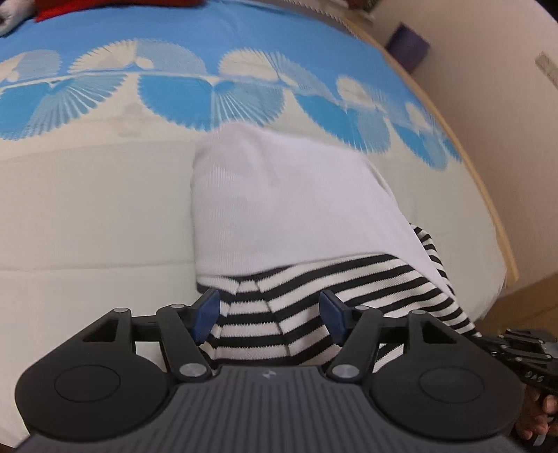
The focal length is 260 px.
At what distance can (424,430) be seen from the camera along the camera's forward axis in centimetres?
3.4

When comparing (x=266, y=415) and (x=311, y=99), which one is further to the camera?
(x=311, y=99)

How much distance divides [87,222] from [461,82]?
147.0 centimetres

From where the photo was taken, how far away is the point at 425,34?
93.0 centimetres

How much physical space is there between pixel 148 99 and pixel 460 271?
0.653m

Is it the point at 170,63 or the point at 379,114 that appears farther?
the point at 379,114

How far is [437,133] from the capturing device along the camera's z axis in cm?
71.2

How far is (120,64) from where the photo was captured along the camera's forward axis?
0.334 meters

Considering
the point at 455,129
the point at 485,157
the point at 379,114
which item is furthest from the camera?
the point at 455,129

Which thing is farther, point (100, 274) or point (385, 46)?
point (385, 46)

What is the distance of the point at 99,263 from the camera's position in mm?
207

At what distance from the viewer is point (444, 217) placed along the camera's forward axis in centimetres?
49.0

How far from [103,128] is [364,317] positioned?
1.176 ft

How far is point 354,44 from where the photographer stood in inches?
33.15

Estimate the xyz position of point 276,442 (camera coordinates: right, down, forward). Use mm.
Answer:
(1, 40, 37)

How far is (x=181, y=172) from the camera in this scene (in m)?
0.288

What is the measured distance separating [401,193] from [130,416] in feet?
1.665

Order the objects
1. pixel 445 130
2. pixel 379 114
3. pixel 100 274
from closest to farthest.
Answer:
pixel 100 274
pixel 379 114
pixel 445 130

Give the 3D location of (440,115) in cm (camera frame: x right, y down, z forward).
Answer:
(63.1, -44.1, 74.9)

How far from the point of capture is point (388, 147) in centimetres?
51.3

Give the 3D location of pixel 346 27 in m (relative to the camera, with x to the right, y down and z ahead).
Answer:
(0.390, -1.080, 1.003)

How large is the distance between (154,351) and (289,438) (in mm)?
187

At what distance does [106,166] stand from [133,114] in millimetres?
100
